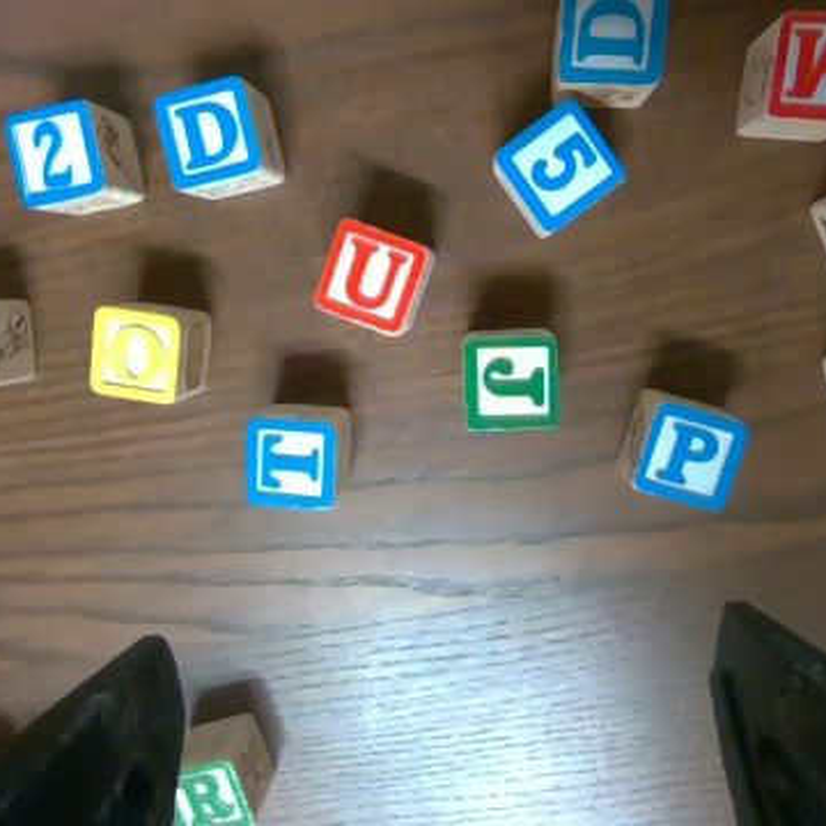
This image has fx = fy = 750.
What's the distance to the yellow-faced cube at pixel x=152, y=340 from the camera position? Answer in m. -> Roughly 0.248 meters.
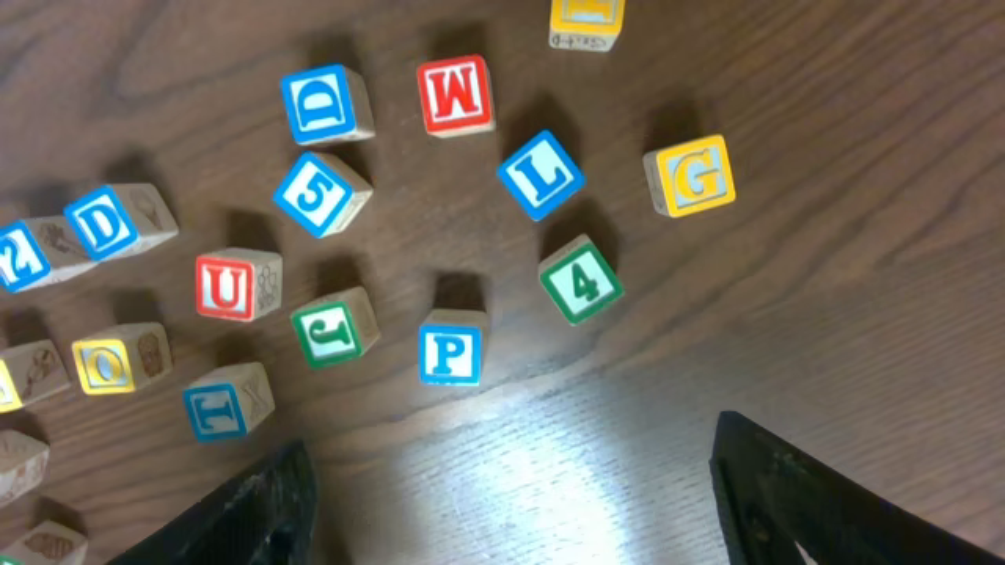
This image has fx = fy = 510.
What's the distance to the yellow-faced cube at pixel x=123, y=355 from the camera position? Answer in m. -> Roughly 0.264 meters.
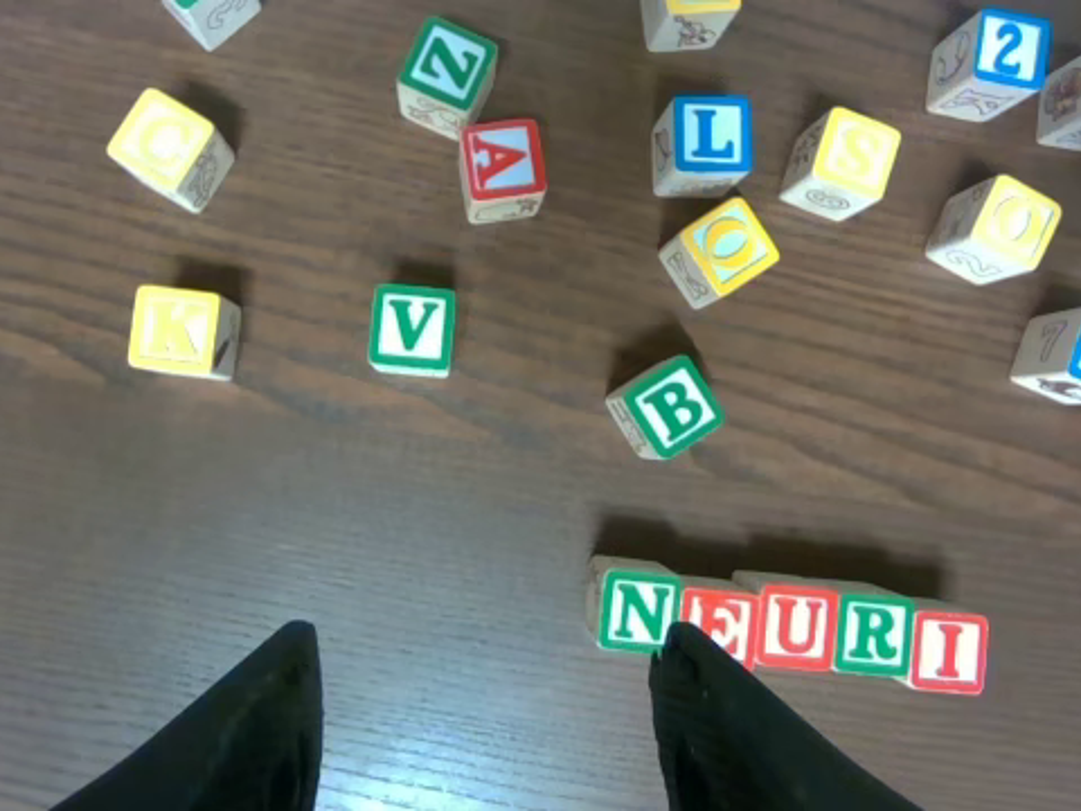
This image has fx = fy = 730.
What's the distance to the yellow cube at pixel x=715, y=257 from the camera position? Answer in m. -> Roughly 0.277 meters.
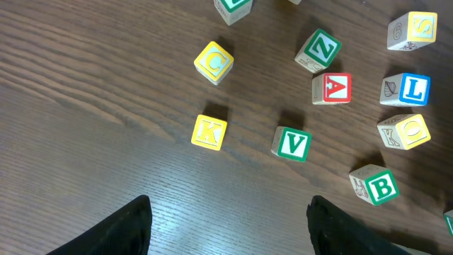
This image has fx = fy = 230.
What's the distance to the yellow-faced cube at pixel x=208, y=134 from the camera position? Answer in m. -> Roughly 0.228 meters.
